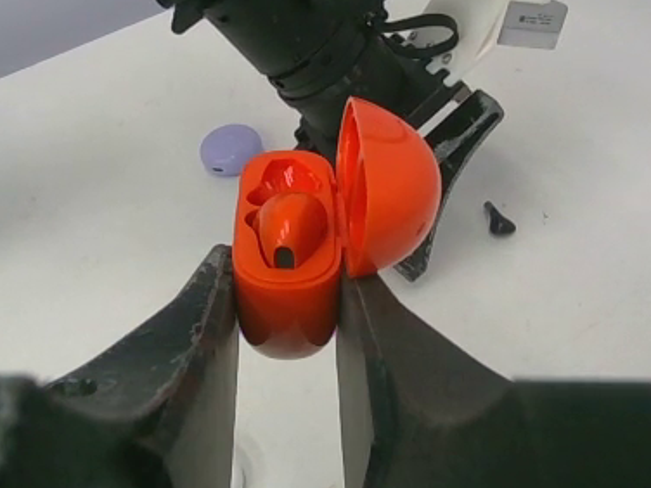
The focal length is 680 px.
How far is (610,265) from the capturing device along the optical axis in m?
0.42

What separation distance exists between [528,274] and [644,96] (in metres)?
0.21

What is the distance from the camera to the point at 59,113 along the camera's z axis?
609 mm

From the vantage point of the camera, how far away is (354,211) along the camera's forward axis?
12.2 cm

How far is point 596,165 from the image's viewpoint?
0.48 m

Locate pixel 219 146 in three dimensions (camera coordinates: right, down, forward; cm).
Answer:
(-8.3, -7.6, 51.7)

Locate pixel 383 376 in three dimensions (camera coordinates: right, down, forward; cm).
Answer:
(0.7, 1.6, 8.2)

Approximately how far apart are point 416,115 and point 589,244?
0.557ft

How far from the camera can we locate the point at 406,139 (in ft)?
0.41

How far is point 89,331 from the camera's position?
0.43 metres

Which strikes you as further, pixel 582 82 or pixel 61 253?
pixel 582 82

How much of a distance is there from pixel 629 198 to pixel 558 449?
465 millimetres

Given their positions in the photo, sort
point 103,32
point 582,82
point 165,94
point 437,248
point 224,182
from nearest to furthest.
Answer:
point 437,248 < point 224,182 < point 582,82 < point 165,94 < point 103,32

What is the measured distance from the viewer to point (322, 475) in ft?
1.16

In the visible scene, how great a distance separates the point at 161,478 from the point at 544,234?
41.7 centimetres

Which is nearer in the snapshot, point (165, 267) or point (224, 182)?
point (165, 267)

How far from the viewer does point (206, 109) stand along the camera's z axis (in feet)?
1.92

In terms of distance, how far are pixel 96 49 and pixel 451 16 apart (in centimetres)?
46.7

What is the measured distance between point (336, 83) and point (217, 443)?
24.5 cm

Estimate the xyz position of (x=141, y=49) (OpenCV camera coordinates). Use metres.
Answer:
(-0.191, -0.201, 0.675)

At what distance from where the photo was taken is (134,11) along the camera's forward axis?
2.602 feet

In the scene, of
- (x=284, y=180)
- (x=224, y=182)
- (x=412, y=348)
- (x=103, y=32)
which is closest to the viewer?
(x=412, y=348)

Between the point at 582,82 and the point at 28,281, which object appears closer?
the point at 28,281
